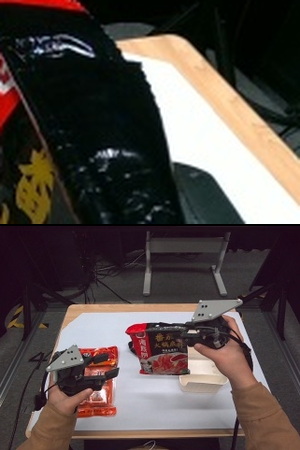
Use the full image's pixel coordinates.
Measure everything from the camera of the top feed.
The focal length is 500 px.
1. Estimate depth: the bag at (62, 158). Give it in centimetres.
8.9 cm or so.
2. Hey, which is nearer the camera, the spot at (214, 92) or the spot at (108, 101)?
The spot at (108, 101) is the nearer one.
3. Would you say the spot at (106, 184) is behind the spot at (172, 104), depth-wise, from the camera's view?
nope
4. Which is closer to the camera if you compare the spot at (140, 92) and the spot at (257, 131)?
The spot at (140, 92) is closer to the camera.
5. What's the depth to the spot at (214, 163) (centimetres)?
That's 53.3 cm.
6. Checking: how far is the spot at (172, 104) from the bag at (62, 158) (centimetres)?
approx 50.3 cm
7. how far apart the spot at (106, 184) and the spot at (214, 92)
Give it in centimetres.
It comes to 57.5 cm.
